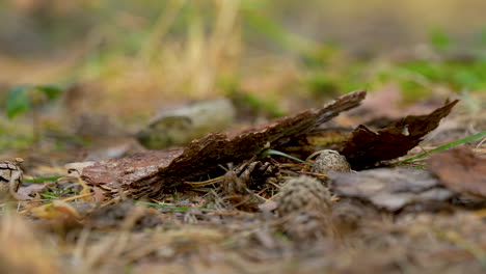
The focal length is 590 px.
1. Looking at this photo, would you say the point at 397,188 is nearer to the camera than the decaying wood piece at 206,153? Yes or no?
Yes
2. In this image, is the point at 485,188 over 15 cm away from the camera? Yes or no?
Yes
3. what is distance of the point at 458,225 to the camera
Roughly 13.1 in.
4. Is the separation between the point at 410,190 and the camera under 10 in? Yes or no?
No
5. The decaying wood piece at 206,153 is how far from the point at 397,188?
I'd say 5.3 in.
